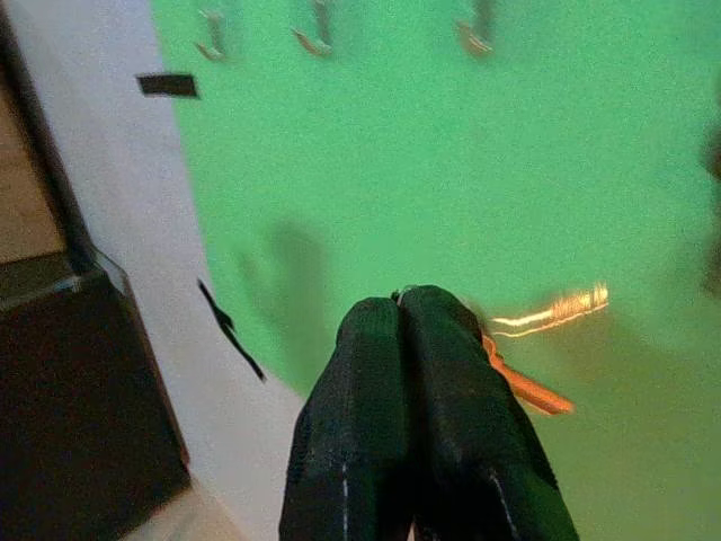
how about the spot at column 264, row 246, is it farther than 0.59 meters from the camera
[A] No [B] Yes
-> [A] No
